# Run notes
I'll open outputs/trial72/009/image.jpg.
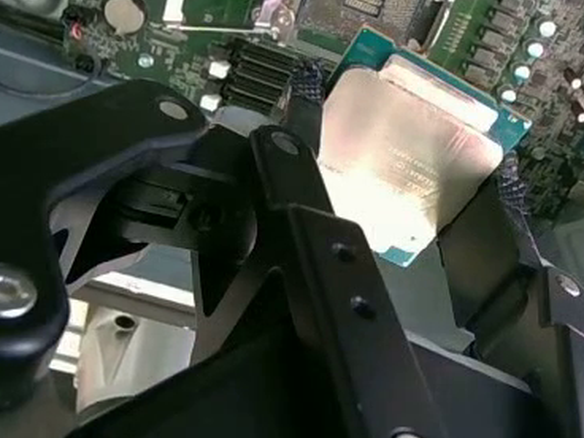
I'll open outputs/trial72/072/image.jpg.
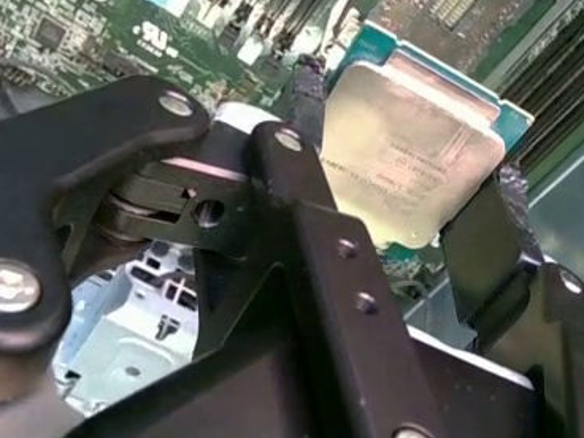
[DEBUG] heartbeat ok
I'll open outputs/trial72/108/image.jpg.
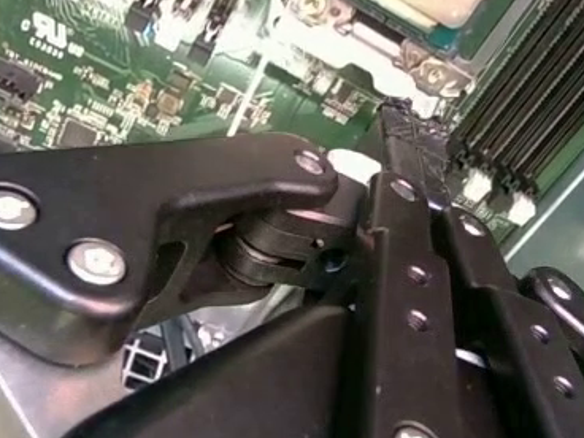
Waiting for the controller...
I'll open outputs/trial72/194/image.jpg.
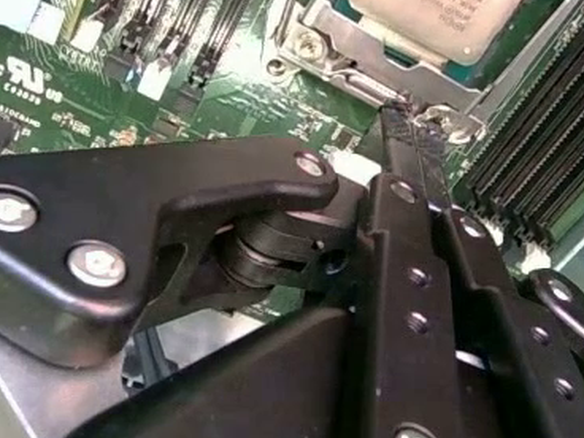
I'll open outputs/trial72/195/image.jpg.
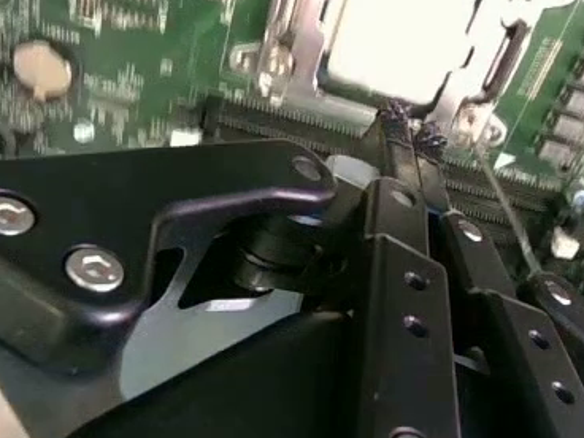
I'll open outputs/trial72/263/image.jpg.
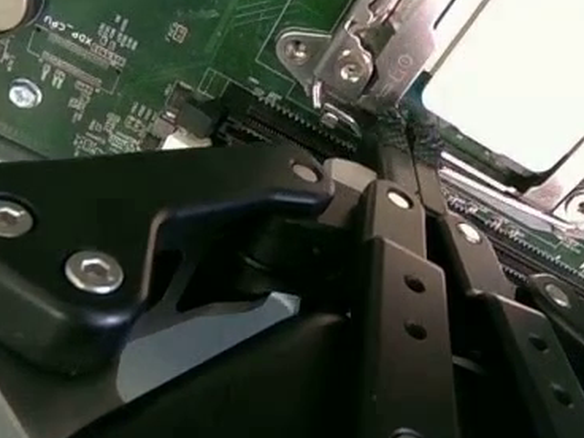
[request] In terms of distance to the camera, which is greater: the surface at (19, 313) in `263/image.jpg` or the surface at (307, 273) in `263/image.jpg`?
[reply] The surface at (307, 273) in `263/image.jpg`.
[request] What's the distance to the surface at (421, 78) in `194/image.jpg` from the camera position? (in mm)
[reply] Around 182 millimeters.
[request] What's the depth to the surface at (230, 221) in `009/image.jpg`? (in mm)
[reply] Around 111 millimeters.
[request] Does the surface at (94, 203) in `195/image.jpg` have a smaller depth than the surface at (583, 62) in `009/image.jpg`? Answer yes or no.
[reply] Yes.
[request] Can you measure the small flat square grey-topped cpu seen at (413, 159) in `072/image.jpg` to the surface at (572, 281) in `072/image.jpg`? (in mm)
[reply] Around 44 millimeters.
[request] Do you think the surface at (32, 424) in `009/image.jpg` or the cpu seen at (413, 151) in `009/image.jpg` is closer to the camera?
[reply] The surface at (32, 424) in `009/image.jpg`.
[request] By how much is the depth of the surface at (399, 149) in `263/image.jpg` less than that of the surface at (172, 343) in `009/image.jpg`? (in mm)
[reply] 294 millimeters.
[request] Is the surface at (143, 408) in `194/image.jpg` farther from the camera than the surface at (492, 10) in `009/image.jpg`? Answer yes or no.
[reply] No.
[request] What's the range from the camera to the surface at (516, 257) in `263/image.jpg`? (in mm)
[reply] Around 168 millimeters.
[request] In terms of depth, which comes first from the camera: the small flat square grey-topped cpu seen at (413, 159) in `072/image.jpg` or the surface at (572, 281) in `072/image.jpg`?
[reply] The surface at (572, 281) in `072/image.jpg`.
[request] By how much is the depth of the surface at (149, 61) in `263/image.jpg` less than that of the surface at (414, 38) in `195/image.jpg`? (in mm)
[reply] 46 millimeters.
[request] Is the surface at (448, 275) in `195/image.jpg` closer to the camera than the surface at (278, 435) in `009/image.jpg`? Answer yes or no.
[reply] No.
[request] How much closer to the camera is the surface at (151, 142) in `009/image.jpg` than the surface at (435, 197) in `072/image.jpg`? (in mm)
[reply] 52 millimeters.
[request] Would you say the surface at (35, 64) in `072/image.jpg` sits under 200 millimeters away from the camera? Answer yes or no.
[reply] No.
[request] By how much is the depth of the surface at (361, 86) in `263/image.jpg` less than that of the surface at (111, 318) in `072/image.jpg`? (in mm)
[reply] 120 millimeters.
